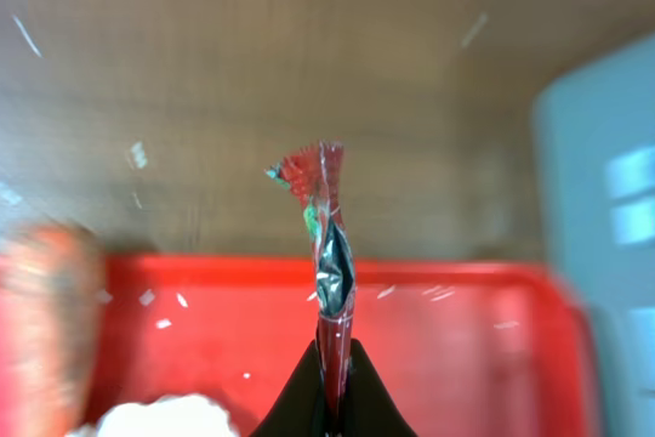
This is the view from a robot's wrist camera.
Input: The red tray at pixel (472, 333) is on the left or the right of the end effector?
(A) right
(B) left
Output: A
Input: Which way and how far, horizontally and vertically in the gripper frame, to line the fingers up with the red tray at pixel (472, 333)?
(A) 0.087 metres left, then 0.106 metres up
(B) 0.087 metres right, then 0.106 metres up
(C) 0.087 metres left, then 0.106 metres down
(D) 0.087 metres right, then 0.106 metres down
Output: D
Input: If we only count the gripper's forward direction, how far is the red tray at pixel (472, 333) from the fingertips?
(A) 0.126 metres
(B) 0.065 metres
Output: A
